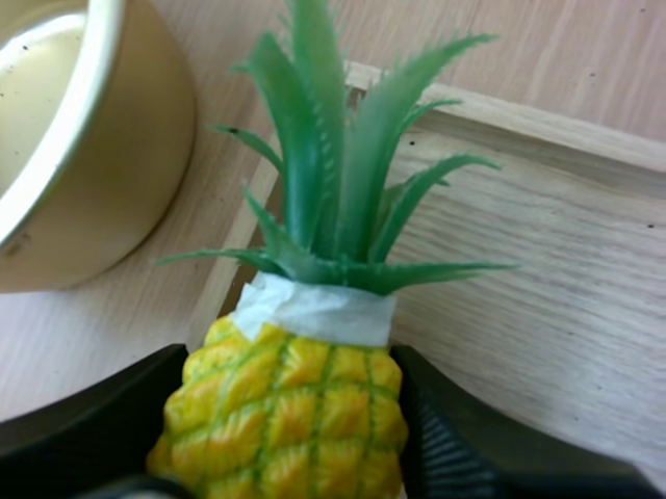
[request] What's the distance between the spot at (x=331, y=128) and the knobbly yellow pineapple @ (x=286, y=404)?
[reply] 0.056 metres.
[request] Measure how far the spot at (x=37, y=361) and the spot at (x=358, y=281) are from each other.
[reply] 0.158 metres.
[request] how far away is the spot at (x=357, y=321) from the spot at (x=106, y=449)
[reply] 0.055 metres.
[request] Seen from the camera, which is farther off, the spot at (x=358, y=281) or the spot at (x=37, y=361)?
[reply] The spot at (x=37, y=361).
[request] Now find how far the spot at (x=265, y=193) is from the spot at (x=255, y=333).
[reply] 0.059 metres.
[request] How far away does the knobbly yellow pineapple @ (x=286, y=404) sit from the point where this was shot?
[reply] 0.076 metres.
